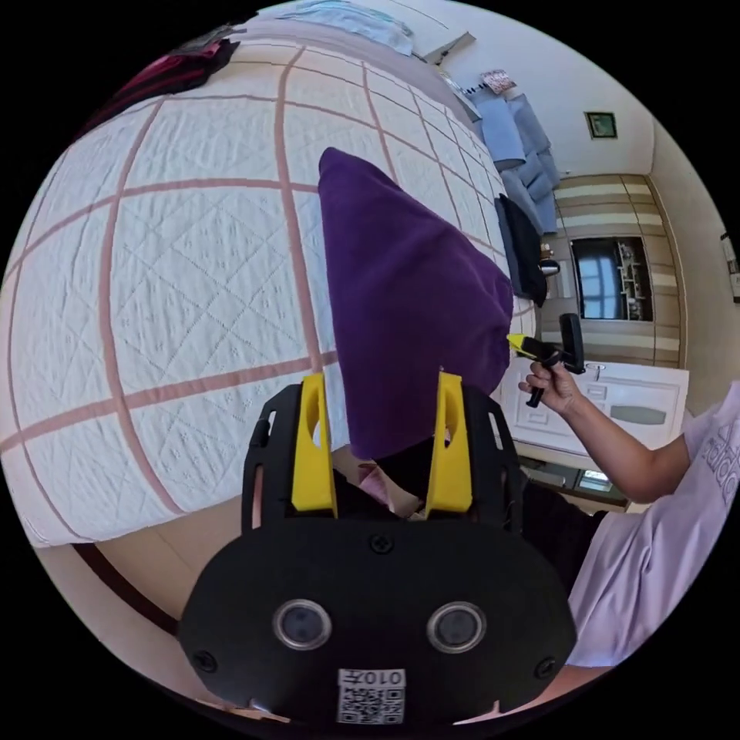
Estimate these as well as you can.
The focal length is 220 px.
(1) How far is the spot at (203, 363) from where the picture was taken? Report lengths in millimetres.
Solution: 161
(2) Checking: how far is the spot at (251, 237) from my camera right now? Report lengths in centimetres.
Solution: 17.2
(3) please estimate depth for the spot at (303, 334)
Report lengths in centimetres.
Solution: 22.2
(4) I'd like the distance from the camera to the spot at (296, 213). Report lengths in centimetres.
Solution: 19.6
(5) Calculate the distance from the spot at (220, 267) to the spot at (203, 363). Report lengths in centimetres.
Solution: 9.3
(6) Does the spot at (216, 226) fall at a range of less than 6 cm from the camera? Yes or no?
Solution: no
